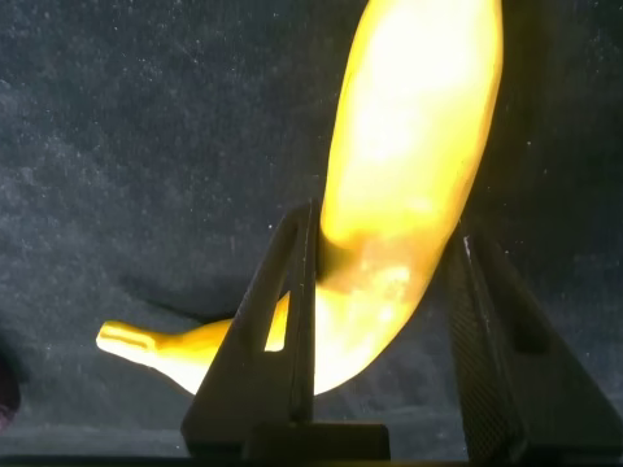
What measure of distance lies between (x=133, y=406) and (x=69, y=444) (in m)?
0.112

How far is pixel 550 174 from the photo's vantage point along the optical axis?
10.9 centimetres

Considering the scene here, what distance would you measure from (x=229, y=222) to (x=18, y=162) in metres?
0.069

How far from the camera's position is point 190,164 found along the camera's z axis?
129 millimetres

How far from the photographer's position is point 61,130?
13.0 cm

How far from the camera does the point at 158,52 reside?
107 millimetres

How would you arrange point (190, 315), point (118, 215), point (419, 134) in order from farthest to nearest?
point (190, 315) → point (118, 215) → point (419, 134)

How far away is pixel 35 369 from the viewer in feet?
0.812

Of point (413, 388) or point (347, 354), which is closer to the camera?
point (347, 354)

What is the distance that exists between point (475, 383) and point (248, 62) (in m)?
0.090

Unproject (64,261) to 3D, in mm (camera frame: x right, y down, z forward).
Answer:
(-97, 11, 174)

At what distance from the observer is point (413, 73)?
0.080 meters

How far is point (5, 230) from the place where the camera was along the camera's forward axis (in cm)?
16.7

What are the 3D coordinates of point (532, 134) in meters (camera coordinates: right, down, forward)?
(0.056, -0.025, 0.102)

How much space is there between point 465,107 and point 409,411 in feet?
0.584

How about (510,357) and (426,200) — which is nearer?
(510,357)

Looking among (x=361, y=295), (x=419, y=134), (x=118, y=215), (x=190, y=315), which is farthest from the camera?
(x=190, y=315)

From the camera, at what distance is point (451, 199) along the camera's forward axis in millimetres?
94

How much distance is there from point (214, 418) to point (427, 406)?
0.553 feet

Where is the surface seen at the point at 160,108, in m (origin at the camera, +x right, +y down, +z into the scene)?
(-0.041, -0.034, 0.118)

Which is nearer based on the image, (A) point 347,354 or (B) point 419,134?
(B) point 419,134

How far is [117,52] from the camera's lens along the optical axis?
10.9 centimetres

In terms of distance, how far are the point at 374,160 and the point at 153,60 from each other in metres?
0.062
